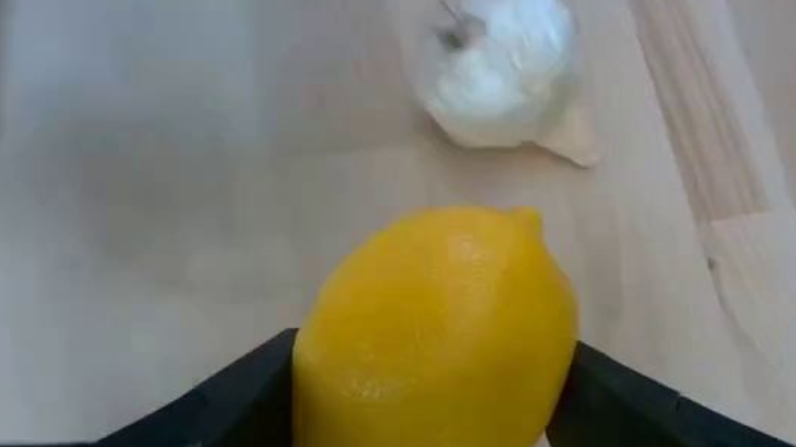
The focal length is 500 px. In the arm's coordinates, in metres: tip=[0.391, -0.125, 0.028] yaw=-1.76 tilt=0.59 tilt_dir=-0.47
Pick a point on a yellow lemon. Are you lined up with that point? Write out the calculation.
Yellow lemon: at (429, 369)
Going straight down, the gripper lands at: (425, 351)
Error right in the image: about -0.008 m
Error up in the image: about -0.005 m
Image right, in the arm's axes = (cos(yaw), sin(yaw)) = (cos(-1.76), sin(-1.76)) = (-0.188, -0.982)
Image up, in the arm's axes = (-sin(yaw), cos(yaw)) = (0.982, -0.188)
Move = error right * image right + error up * image up = -0.008 * (-0.188, -0.982) + (-0.005) * (0.982, -0.188) = (-0.003, 0.009) m
Goal = tip + move = (0.391, -0.125) + (-0.003, 0.009) = (0.388, -0.116) m
Distance to move = sqrt((-0.003)^2 + 0.009^2) = 0.009 m
Lined up (within 0.02 m)? 0.009 < 0.02, so yes
